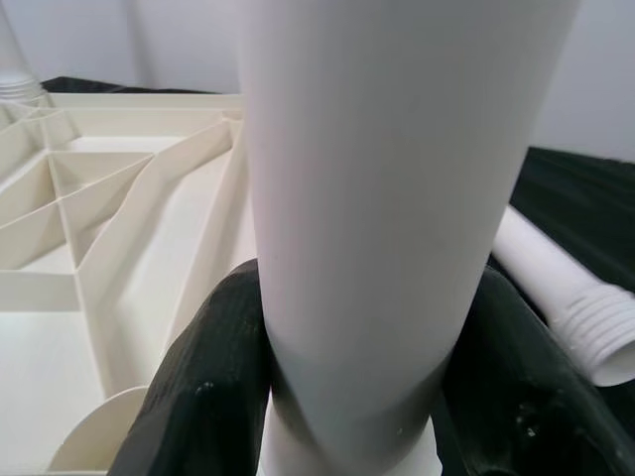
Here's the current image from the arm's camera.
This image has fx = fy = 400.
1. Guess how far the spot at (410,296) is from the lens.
54 mm
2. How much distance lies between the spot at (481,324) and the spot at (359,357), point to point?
20 mm
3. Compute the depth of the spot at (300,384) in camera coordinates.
65 mm
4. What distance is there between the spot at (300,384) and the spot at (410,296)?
25 mm
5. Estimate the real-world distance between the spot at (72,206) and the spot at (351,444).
313 mm
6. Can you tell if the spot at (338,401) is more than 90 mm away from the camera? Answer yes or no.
no
